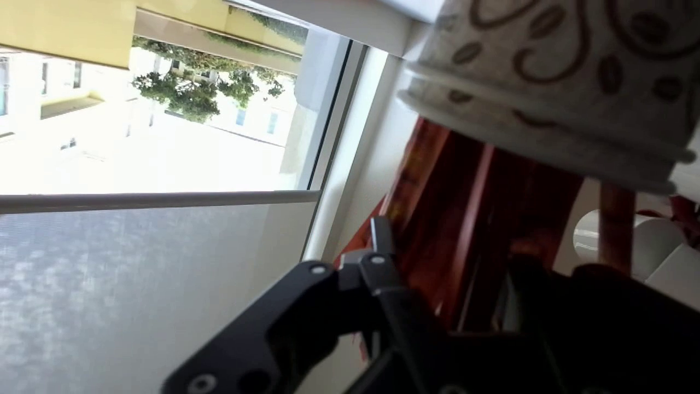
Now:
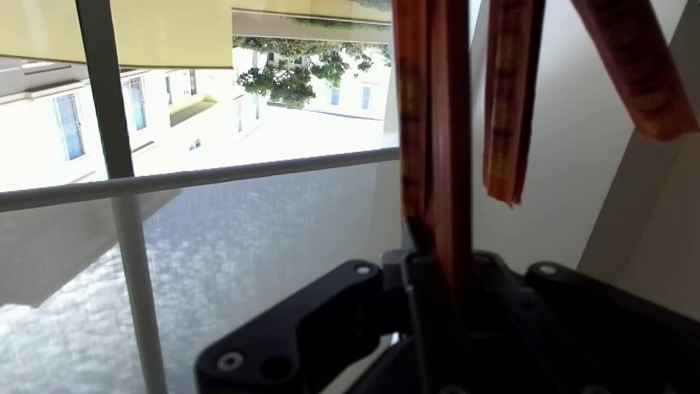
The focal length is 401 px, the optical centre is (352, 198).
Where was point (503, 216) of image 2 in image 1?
hidden
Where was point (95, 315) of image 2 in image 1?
out of view
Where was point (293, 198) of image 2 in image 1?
[179, 218]
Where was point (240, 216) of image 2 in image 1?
[111, 232]
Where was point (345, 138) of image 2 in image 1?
[247, 160]
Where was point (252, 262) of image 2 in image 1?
[118, 283]
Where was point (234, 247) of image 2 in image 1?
[98, 265]
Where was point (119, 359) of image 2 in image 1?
out of view
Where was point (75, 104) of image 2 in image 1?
out of view
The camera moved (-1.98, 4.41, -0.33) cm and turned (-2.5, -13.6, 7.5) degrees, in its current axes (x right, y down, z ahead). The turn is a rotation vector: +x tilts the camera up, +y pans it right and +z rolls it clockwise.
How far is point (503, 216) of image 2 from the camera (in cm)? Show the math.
In image 1: hidden, so can't triangulate
Depth by eye ≈ 121.7 cm
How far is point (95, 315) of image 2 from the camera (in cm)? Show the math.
In image 1: out of view, so can't triangulate
Depth by eye ≈ 94.0 cm
